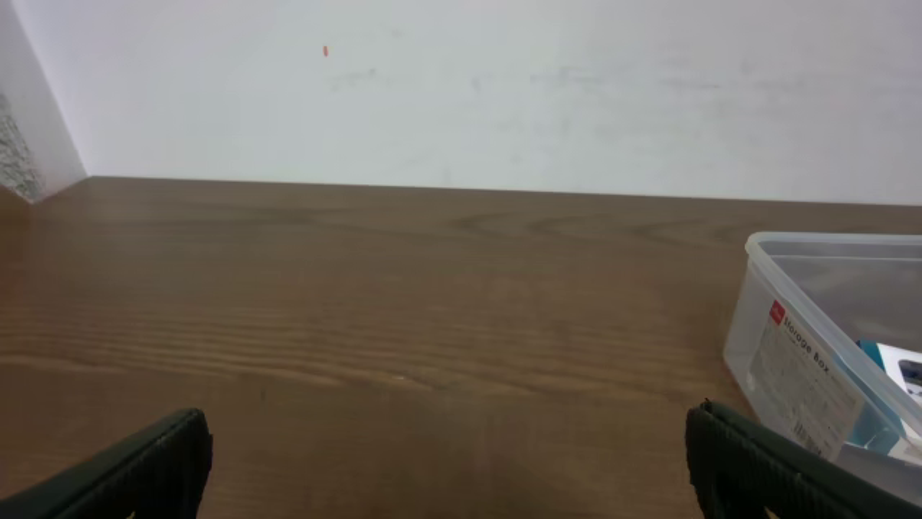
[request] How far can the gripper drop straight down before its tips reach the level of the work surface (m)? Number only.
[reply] 0.169
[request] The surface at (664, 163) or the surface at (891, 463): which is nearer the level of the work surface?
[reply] surface at (664, 163)
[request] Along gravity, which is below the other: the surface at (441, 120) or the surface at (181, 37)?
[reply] surface at (441, 120)
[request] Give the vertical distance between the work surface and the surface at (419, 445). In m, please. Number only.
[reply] 0.000
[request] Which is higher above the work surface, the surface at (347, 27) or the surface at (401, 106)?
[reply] surface at (347, 27)
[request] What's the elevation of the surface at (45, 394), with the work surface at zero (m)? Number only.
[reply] 0.000
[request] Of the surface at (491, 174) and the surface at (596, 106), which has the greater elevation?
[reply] surface at (596, 106)
